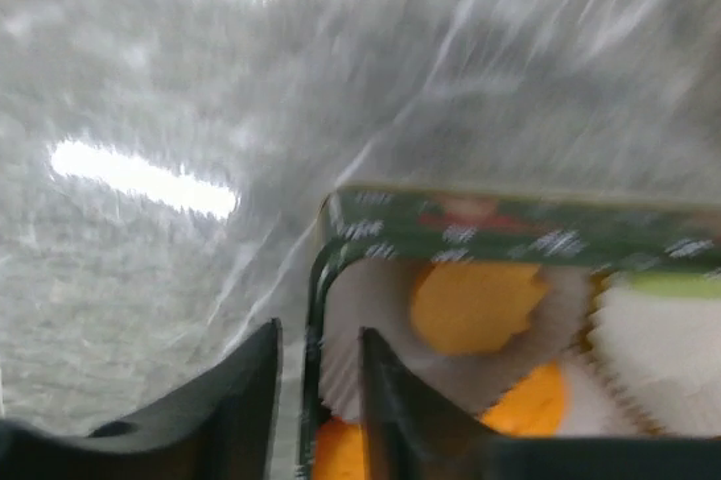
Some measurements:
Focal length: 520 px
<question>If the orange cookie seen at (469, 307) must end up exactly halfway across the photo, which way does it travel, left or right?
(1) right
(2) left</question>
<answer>2</answer>
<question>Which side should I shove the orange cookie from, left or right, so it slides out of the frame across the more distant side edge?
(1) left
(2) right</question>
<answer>2</answer>
